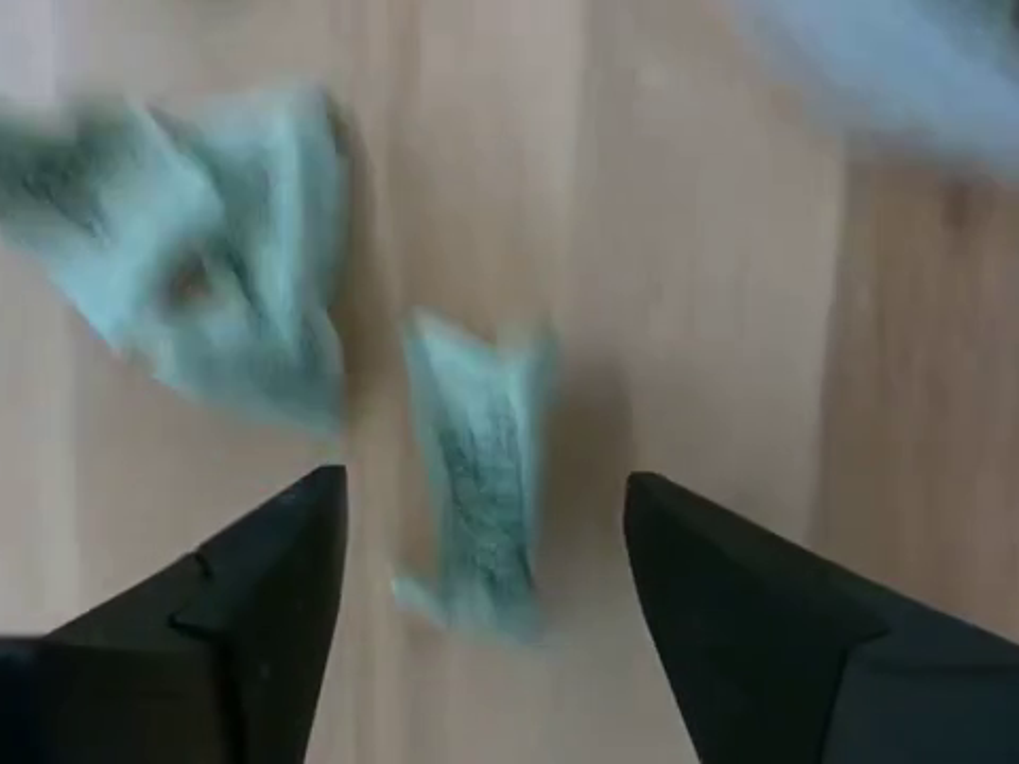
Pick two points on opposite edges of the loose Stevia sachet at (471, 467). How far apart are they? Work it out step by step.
Real size ≈ 5.2 cm
Opposite edges: (463, 628), (479, 339)
Apparent size = √((479 - 463)² + (628 - 339)²) = 289 px
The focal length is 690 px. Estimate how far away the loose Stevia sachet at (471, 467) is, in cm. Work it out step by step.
Depth = focal length · real size / apparent size = 690 · 5.2 / 289 = 12.4 cm
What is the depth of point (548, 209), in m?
0.120
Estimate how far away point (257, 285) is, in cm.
12.0
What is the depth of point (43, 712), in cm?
3.6
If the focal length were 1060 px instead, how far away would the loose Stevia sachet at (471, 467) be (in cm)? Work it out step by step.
Depth = focal length · real size / apparent size = 1060 · 5.2 / 289 = 19.1 cm
